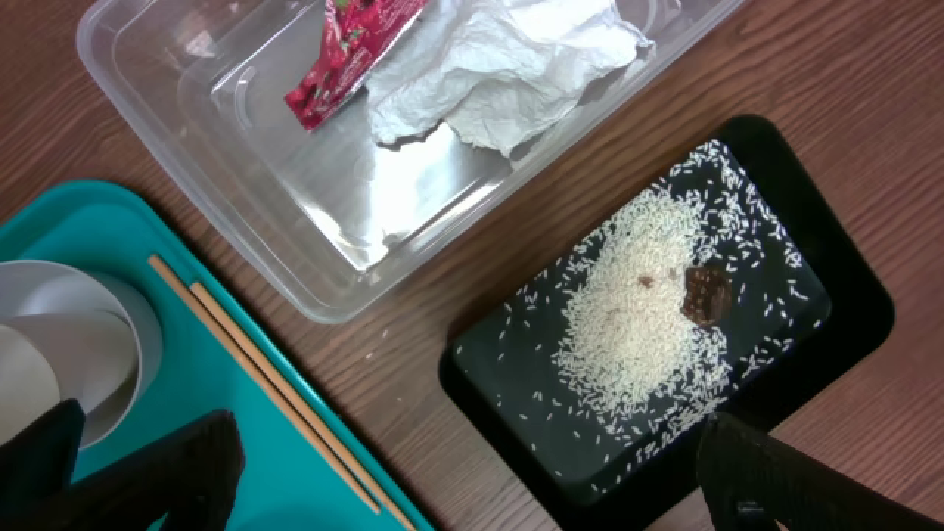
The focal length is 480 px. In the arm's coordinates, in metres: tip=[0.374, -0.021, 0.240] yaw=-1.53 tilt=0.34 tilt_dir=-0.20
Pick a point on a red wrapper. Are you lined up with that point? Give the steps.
Red wrapper: at (365, 28)
Spot straight below the gripper: (440, 277)
Error right in the picture ≈ -0.046 m
Error up in the picture ≈ 0.154 m
Picture right, in the arm's axes = (cos(yaw), sin(yaw)) = (cos(-1.53), sin(-1.53)) = (0.041, -0.999)
Picture up, in the arm's axes = (-sin(yaw), cos(yaw)) = (0.999, 0.041)
Move = error right × picture right + error up × picture up = -0.046 × (0.041, -0.999) + 0.154 × (0.999, 0.041) = (0.152, 0.052) m
Goal = tip + move = (0.374, -0.021) + (0.152, 0.052) = (0.526, 0.031) m
Length of the move = √(0.152² + 0.052²) = 0.161 m
Lined up (within 0.02 m)? 0.161 ≥ 0.02, so no
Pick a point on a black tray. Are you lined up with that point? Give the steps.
Black tray: at (782, 385)
Spot straight below the gripper: (440, 277)
Error right in the picture ≈ 0.252 m
Error up in the picture ≈ -0.079 m
Picture right, in the arm's axes = (cos(yaw), sin(yaw)) = (cos(-1.53), sin(-1.53)) = (0.041, -0.999)
Picture up, in the arm's axes = (-sin(yaw), cos(yaw)) = (0.999, 0.041)
Move = error right × picture right + error up × picture up = 0.252 × (0.041, -0.999) + (-0.079) × (0.999, 0.041) = (-0.069, -0.255) m
Goal = tip + move = (0.374, -0.021) + (-0.069, -0.255) = (0.305, -0.276) m
Length of the move = √((-0.069)² + (-0.255)²) = 0.264 m
Lined up (within 0.02 m)? 0.264 ≥ 0.02, so no
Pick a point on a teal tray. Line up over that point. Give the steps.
Teal tray: at (90, 227)
Spot straight below the gripper: (440, 277)
Error right in the picture ≈ -0.236 m
Error up in the picture ≈ 0.035 m
Picture right, in the arm's axes = (cos(yaw), sin(yaw)) = (cos(-1.53), sin(-1.53)) = (0.041, -0.999)
Picture up, in the arm's axes = (-sin(yaw), cos(yaw)) = (0.999, 0.041)
Move = error right × picture right + error up × picture up = -0.236 × (0.041, -0.999) + 0.035 × (0.999, 0.041) = (0.025, 0.237) m
Goal = tip + move = (0.374, -0.021) + (0.025, 0.237) = (0.399, 0.216) m
Length of the move = √(0.025² + 0.237²) = 0.238 m
Lined up before the move (within 0.02 m)? 0.238 ≥ 0.02, so no
